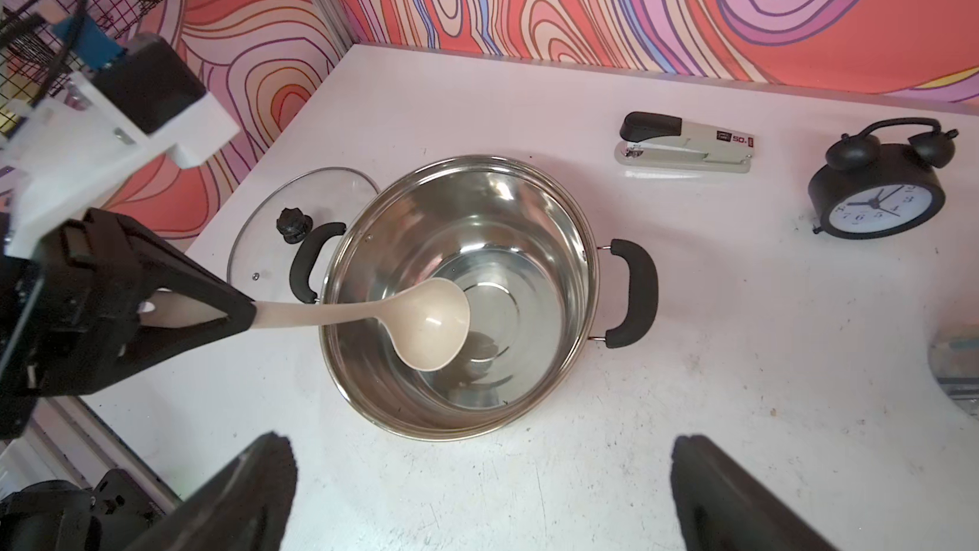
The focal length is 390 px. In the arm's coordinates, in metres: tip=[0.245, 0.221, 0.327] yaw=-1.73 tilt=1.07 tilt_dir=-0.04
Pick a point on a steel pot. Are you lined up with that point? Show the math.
Steel pot: at (475, 221)
Going straight down, the gripper lands at: (565, 505)
Error right in the picture ~ -0.077 m
Error up in the picture ~ 0.262 m
Picture right, in the arm's axes = (cos(yaw), sin(yaw)) = (cos(-1.73), sin(-1.73)) = (-0.159, -0.987)
Picture up, in the arm's axes = (-sin(yaw), cos(yaw)) = (0.987, -0.159)
Move = error right * picture right + error up * picture up = -0.077 * (-0.159, -0.987) + 0.262 * (0.987, -0.159) = (0.271, 0.034) m
Target = tip + move = (0.245, 0.221) + (0.271, 0.034) = (0.516, 0.255) m
Length of the move = sqrt(0.271**2 + 0.034**2) = 0.273 m
Lined up (within 0.02 m)? 0.273 >= 0.02, so no
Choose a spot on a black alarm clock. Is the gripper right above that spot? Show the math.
Black alarm clock: at (874, 189)
Going straight down, the gripper lands at: (565, 505)
Error right in the picture ~ 0.299 m
Error up in the picture ~ 0.219 m
Picture right, in the arm's axes = (cos(yaw), sin(yaw)) = (cos(-1.73), sin(-1.73)) = (-0.159, -0.987)
Picture up, in the arm's axes = (-sin(yaw), cos(yaw)) = (0.987, -0.159)
Move = error right * picture right + error up * picture up = 0.299 * (-0.159, -0.987) + 0.219 * (0.987, -0.159) = (0.169, -0.330) m
Target = tip + move = (0.245, 0.221) + (0.169, -0.330) = (0.414, -0.109) m
Length of the move = sqrt(0.169**2 + (-0.330)**2) = 0.371 m
Lined up (within 0.02 m)? 0.371 >= 0.02, so no
